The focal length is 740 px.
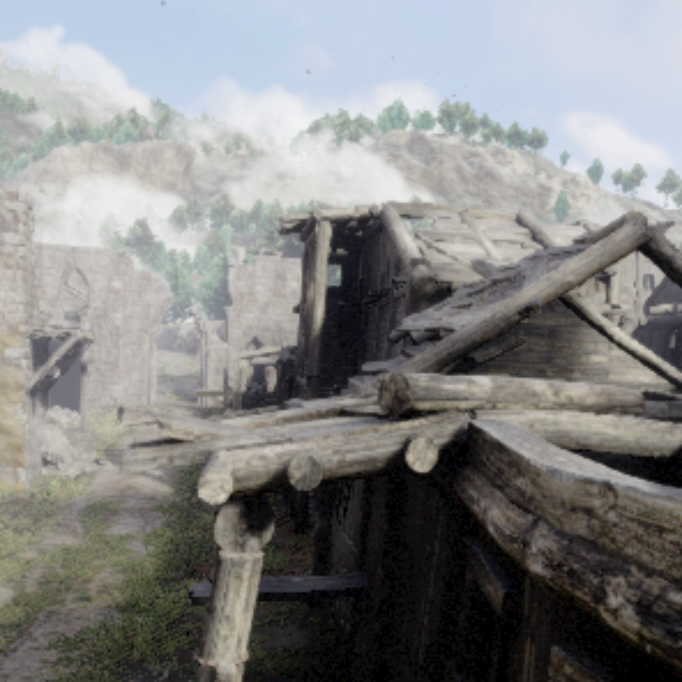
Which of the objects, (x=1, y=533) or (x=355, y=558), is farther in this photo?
(x=1, y=533)

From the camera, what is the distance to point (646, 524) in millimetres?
3505

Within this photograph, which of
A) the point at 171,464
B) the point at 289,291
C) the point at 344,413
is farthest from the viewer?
the point at 289,291

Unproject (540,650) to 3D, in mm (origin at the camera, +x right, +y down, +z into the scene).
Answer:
(1335, 2083, 4592)

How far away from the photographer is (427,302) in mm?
20226

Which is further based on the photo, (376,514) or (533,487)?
(376,514)

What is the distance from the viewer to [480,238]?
23.2m

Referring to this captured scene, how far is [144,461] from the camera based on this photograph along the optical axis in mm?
7267

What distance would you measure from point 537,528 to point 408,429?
7.84 ft

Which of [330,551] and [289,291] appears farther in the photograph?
[289,291]

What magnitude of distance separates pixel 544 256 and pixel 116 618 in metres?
12.0

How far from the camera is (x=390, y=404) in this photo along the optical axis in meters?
7.08

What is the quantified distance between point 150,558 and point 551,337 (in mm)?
12676

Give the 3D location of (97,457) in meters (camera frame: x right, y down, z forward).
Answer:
(-11.71, 5.89, 36.57)

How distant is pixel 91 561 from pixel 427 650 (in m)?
15.8

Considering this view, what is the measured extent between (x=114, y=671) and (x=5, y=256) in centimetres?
2046

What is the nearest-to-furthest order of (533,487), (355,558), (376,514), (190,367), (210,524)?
(533,487) → (376,514) → (355,558) → (210,524) → (190,367)

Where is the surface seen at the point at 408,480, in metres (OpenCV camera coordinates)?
(0.84, 1.74, 8.83)

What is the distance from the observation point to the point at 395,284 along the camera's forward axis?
22.5 metres

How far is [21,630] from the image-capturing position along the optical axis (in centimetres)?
1510

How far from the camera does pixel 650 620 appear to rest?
315 cm

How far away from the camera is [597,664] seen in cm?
371

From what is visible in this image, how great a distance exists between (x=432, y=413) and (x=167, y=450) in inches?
105
